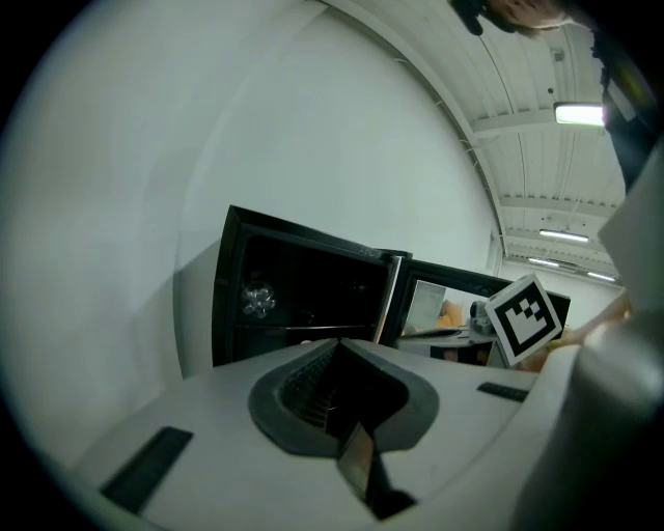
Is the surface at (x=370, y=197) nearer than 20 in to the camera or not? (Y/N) N
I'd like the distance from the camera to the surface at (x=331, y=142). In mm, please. It's roughly 585 mm from the lens.
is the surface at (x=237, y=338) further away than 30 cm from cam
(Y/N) N
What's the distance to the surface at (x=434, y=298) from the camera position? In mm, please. The surface at (x=434, y=298) sits about 316 mm away.
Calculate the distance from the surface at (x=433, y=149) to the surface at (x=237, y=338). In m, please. 1.613 m or so.
